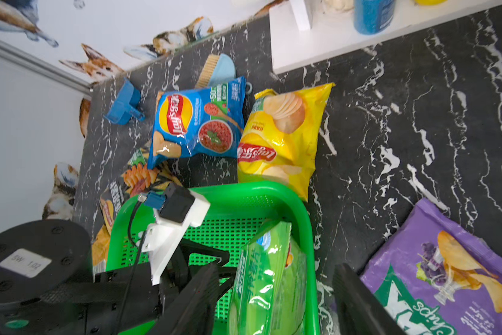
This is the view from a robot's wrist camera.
best vertical move in the frame to get closer to the purple bag seen at column 445, row 287: down
Horizontal move in the image needed to bring the purple bag seen at column 445, row 287 to the yellow chips bag seen at column 277, row 146: left.
The correct sideways move for the gripper to avoid the green basket seen at column 243, row 204 is to the right.
The way the green basket seen at column 243, row 204 must go, vertically in the frame, to land at the purple bag seen at column 445, row 287 is down.
Along the image's vertical axis, the yellow chips bag seen at column 277, row 146 is displaced from the green basket seen at column 243, row 204 in this direction: up.
